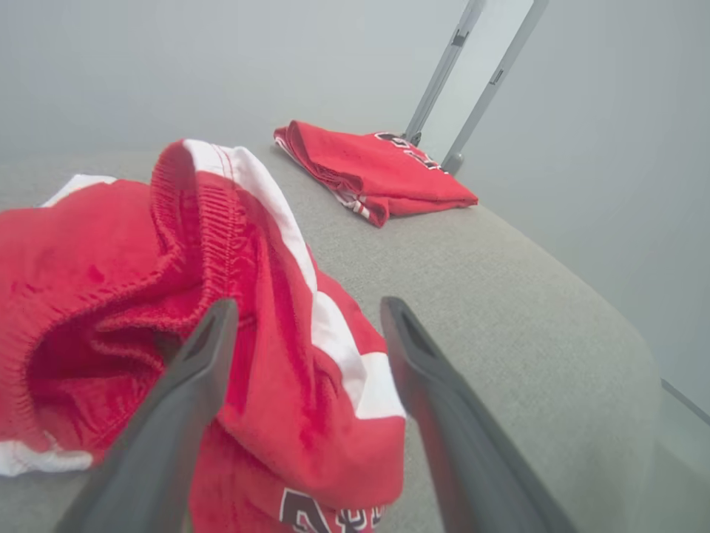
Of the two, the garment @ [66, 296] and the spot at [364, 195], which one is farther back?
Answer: It would be the spot at [364, 195].
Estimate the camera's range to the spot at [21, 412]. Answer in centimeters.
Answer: That's 10.2 centimeters.
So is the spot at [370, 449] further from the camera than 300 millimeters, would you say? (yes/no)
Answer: no
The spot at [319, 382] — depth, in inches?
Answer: About 5.7 inches.
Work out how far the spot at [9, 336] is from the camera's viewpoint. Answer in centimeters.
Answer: The spot at [9, 336] sits about 10.0 centimeters away.
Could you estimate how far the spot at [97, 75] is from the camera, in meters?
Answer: Maybe 0.476 meters.
